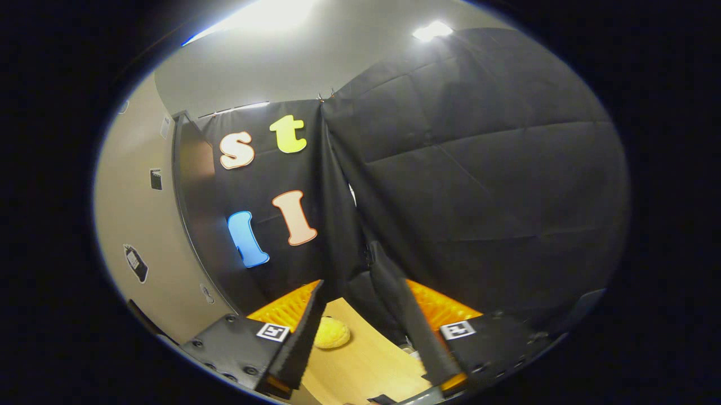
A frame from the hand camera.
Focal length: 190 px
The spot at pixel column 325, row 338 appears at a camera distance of 44 cm.
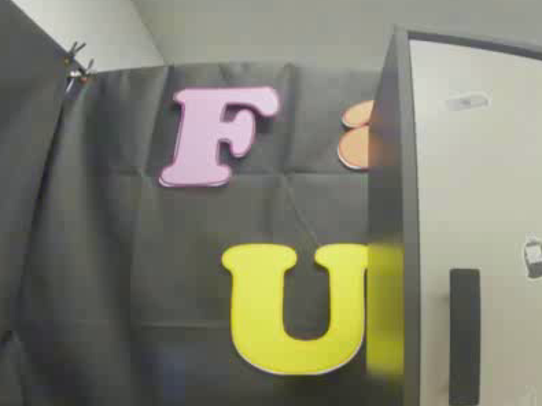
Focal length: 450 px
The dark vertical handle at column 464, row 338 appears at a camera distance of 38 cm.
